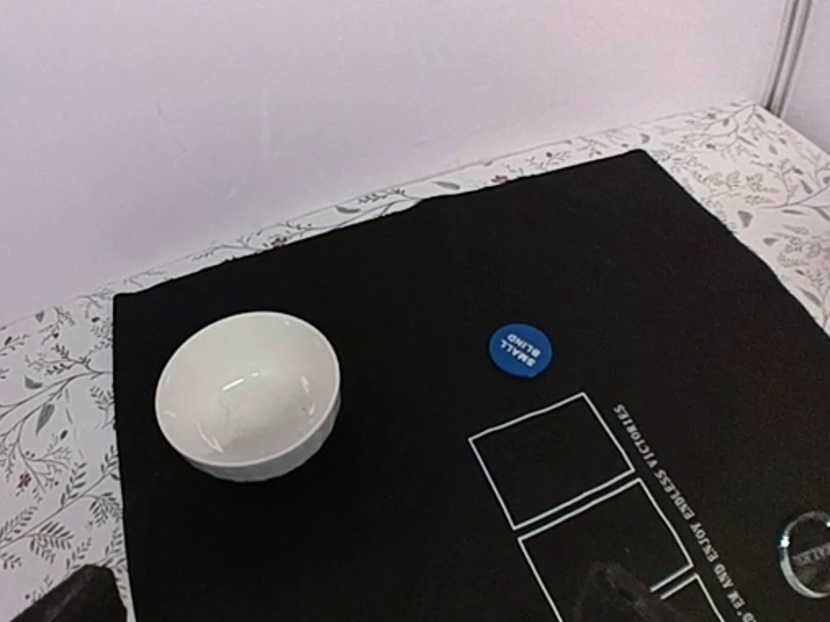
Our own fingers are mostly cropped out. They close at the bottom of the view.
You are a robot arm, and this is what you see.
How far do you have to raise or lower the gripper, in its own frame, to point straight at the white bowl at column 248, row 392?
4.9 in down.
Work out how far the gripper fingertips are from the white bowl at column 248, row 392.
11.8 in.
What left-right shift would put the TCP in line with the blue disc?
5.1 in to the right.
